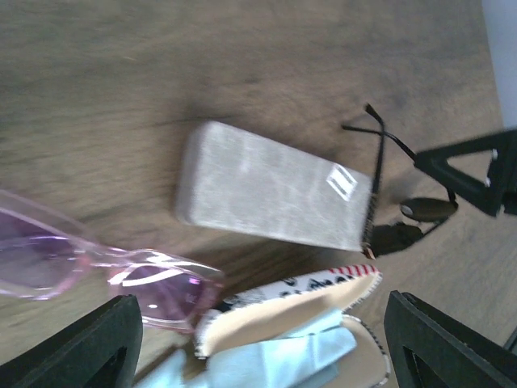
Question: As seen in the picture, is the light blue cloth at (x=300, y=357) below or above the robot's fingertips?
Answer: Below

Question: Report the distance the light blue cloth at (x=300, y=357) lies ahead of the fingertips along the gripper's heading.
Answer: 3.7 inches

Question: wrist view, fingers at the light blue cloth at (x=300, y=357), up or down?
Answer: Down

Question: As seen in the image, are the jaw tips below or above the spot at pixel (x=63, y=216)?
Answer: Below

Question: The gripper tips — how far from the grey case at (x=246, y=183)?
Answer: 4.7 inches

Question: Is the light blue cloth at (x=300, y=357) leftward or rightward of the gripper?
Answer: Right

